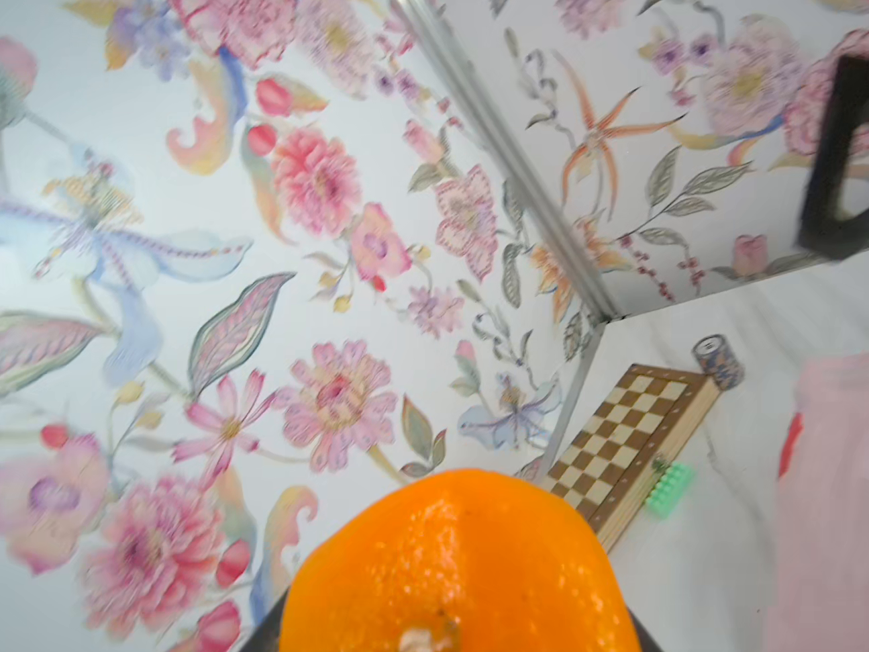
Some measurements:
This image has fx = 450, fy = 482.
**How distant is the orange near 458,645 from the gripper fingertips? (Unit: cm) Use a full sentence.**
Measured at the fingertips, my distance to the orange near 458,645 is 3.5 cm.

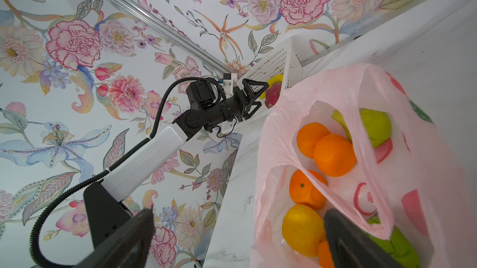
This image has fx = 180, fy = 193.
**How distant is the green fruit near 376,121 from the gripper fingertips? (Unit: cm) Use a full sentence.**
Measured at the fingertips, my distance to the green fruit near 376,121 is 30.8 cm.

